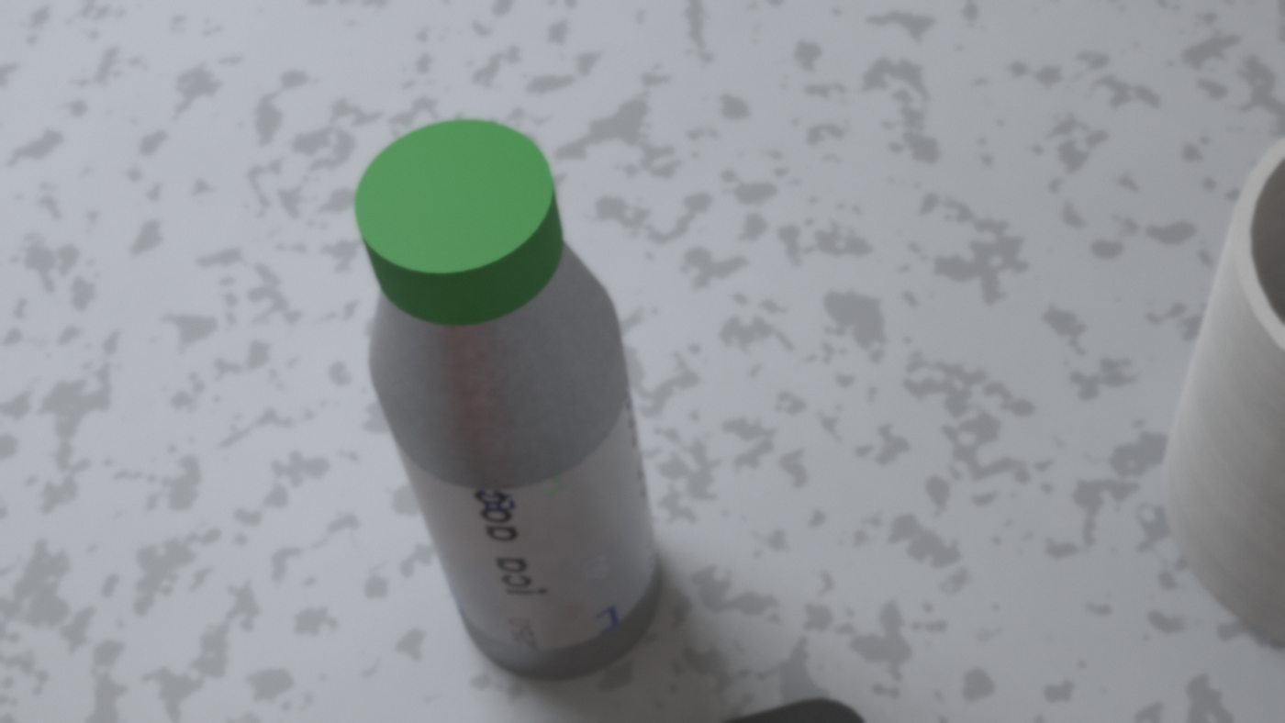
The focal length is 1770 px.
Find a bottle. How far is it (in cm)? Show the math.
Location: (508, 400)
Edges: (386, 421), (628, 378)
Apparent span = sqrt((628 - 386)^2 + (421 - 378)^2) = 246 px
Actual span ≈ 4.1 cm
Distance = focal length * actual span / apparent span = 1770 * 4.1 / 246 = 29.5 cm
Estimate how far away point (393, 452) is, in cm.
39.0
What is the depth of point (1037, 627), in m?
0.353
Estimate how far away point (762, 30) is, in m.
0.454
